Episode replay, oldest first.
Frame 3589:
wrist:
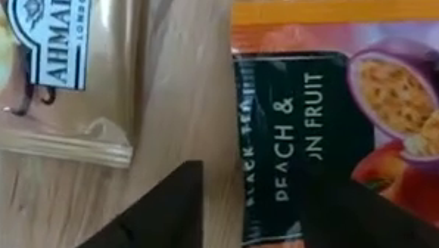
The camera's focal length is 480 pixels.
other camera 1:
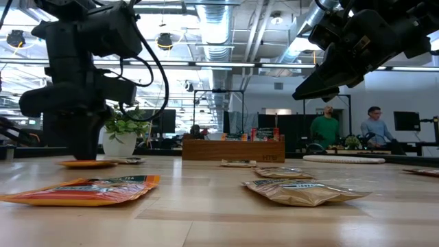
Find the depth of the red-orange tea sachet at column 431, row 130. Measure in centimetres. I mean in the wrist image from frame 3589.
10.1

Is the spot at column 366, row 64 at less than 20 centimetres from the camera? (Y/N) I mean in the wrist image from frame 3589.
Y

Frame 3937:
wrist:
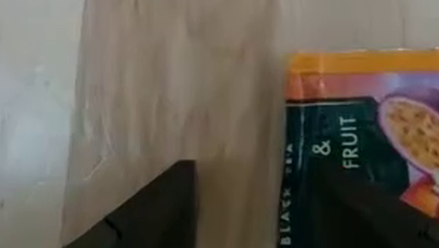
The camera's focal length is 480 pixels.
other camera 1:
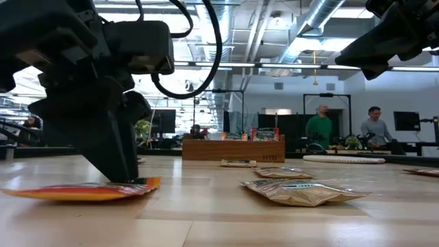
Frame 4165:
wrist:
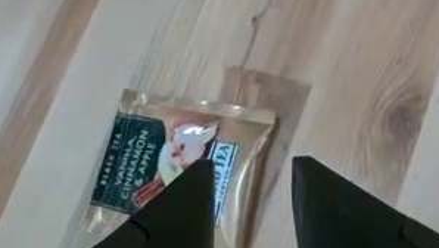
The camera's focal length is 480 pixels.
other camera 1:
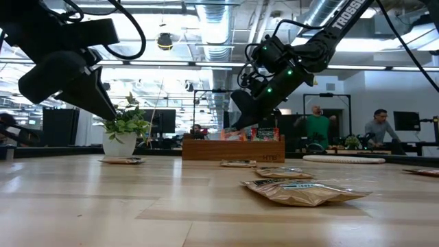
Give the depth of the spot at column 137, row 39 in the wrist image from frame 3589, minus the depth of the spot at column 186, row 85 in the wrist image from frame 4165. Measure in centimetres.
-11.4

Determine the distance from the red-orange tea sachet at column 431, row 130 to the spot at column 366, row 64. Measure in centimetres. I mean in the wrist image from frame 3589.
2.0

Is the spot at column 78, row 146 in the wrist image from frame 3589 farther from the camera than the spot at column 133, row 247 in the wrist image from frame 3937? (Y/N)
Y

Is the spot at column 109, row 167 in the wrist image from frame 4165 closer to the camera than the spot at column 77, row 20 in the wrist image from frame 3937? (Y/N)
N

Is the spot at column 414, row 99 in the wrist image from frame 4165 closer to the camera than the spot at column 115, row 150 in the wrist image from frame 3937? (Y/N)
N

